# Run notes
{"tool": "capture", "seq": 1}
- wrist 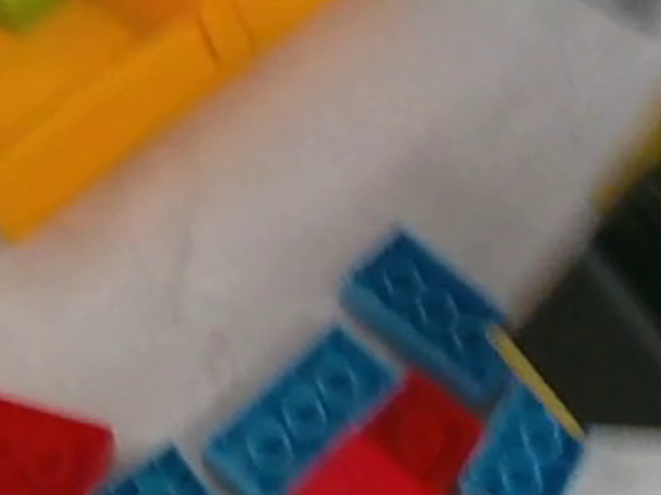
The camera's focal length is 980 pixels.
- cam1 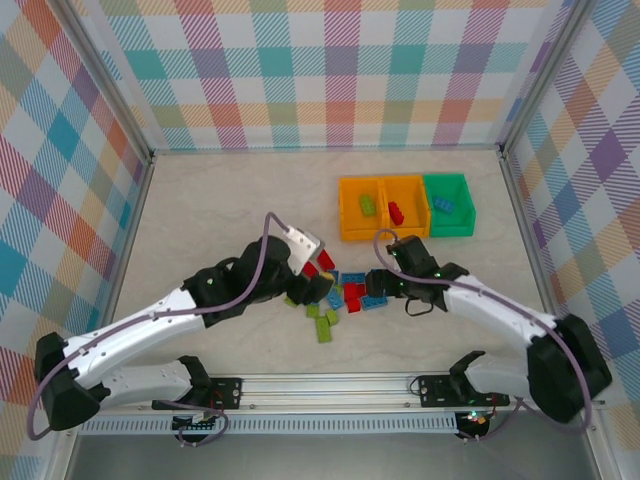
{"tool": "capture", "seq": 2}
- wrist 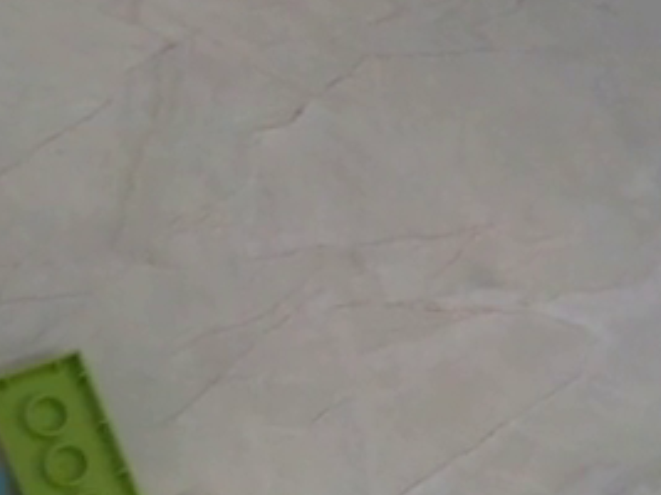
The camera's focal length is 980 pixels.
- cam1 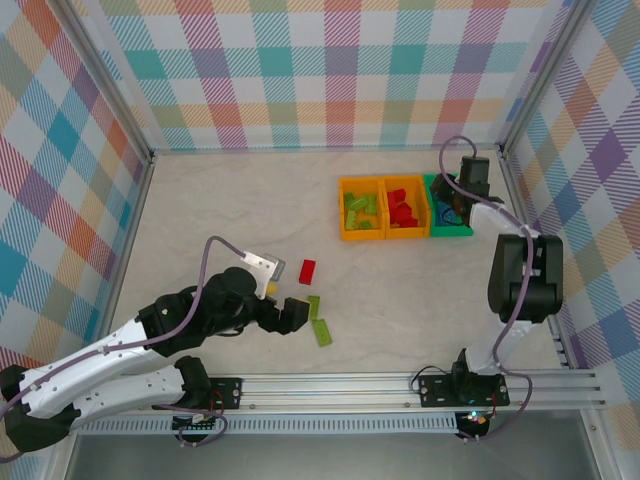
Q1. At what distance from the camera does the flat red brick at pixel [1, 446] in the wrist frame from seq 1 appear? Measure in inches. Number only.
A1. 11.8

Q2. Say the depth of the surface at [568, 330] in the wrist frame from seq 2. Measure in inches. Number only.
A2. 15.2

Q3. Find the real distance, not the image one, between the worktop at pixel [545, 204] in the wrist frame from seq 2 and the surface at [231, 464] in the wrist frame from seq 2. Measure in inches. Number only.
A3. 7.1

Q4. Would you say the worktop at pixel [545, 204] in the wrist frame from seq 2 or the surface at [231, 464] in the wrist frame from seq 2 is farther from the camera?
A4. worktop at pixel [545, 204] in the wrist frame from seq 2

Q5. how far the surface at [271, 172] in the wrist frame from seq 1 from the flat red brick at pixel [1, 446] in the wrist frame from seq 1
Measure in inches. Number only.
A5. 6.0

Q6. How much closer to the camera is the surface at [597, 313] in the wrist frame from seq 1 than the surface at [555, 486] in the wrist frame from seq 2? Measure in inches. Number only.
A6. 5.2

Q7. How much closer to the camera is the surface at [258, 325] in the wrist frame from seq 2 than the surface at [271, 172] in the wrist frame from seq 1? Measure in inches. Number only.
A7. 2.1

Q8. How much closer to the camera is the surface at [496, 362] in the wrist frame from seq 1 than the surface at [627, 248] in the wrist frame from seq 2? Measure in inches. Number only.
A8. 3.4

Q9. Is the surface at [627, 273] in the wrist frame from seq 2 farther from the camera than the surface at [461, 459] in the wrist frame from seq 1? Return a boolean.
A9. true

